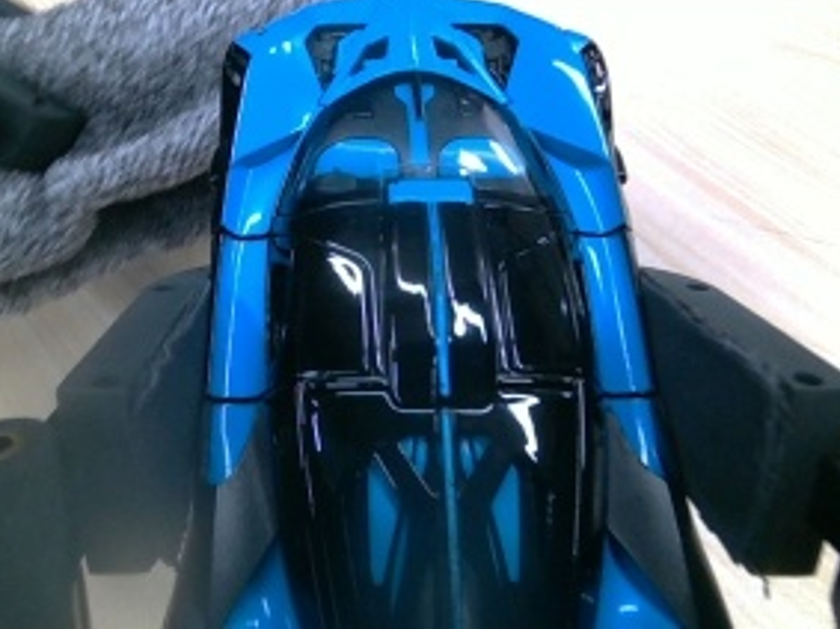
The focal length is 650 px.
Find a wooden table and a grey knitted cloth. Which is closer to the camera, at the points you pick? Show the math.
Wooden table: pixel (805, 108), depth ≈ 25.1 cm
Grey knitted cloth: pixel (123, 96), depth ≈ 15.6 cm
Depths: 15.6 < 25.1
Closer to the camera: grey knitted cloth
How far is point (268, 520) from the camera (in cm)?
7.3
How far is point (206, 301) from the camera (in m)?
0.083
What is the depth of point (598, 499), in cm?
7.4
